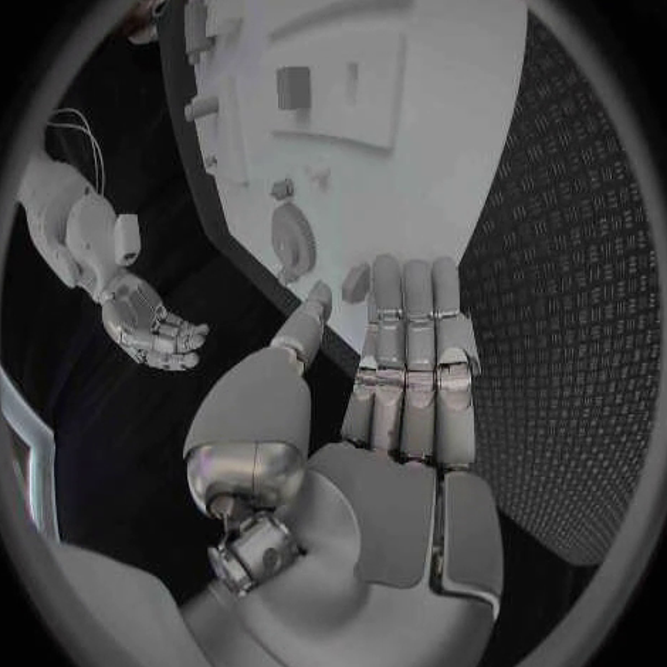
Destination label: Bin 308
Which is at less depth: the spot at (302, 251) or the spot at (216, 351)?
spot at (302, 251)
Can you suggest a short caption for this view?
Robot hand reaching over a table of parts
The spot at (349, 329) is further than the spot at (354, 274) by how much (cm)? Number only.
7.7
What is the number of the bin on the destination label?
The bin number is 308.
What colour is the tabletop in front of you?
The tabletop is a pale grey or off-white.
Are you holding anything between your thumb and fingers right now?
No, nothing is held.
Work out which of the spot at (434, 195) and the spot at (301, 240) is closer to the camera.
spot at (434, 195)
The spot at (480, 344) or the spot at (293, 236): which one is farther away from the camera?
spot at (293, 236)
